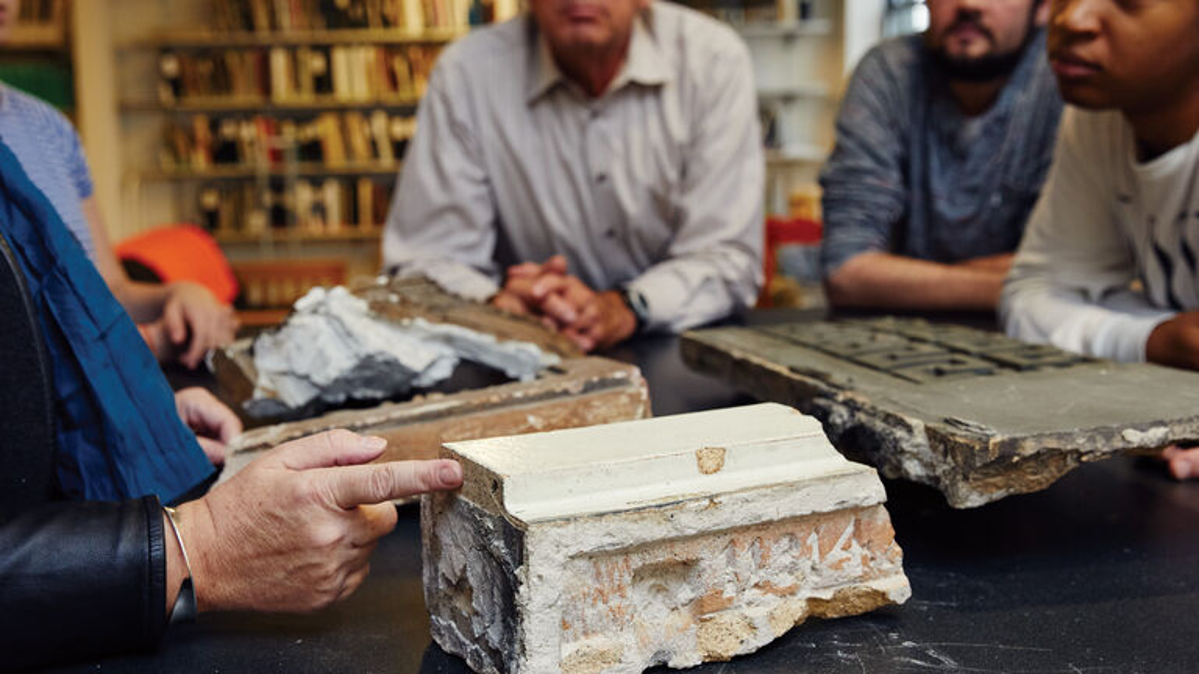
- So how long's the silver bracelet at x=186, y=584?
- 0.08 metres
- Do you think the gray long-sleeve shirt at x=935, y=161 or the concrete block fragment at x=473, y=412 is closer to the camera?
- the concrete block fragment
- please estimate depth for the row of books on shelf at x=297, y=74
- 4.02 metres
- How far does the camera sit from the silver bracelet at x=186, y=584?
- 0.99 metres
